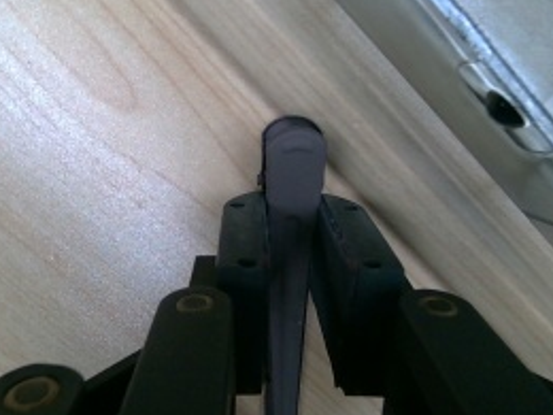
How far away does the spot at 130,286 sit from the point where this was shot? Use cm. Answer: approximately 10.9 cm
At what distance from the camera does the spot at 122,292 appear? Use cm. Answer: approximately 10.9 cm
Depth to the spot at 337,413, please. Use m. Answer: approximately 0.119 m
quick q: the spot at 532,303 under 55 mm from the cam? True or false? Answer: false
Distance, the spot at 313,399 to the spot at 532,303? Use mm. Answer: approximately 59 mm
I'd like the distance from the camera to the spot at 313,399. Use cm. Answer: approximately 11.8 cm
